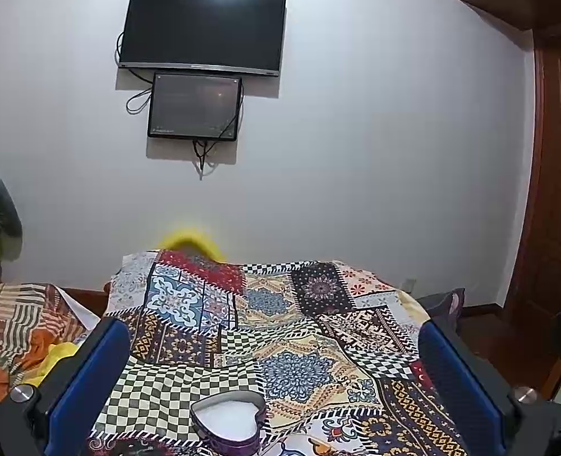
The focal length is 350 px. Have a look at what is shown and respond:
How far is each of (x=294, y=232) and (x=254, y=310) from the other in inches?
34.07

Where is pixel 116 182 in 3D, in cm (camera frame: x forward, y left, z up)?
(145.3, 75.1, 20.7)

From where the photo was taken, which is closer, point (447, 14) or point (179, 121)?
point (179, 121)

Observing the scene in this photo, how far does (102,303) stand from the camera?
0.931 meters

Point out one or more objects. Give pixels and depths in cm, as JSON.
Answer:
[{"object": "busy patchwork bedspread", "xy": [272, 365], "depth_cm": 53.6}, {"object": "smaller screen", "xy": [194, 106], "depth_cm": 138.6}, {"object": "purple heart-shaped tin", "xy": [228, 422], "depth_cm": 38.7}, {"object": "dark TV", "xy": [204, 28], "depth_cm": 131.4}]

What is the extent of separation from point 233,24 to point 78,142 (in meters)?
0.892

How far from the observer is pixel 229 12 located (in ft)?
4.324

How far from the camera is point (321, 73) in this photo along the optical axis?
151.9 centimetres

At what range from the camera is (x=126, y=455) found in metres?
0.317

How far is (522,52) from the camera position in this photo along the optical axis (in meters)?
1.706

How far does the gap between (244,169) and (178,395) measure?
122.7 cm

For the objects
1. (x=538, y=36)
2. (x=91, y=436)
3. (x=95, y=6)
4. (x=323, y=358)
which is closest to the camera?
(x=91, y=436)

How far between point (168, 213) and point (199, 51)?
29.51 inches

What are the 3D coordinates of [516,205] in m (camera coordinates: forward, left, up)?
(1.925, -1.593, 0.147)

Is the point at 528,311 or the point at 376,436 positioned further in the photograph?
the point at 528,311

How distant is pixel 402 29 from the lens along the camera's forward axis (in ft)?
5.038

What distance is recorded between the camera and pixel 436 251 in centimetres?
186.7

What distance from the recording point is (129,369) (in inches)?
19.04
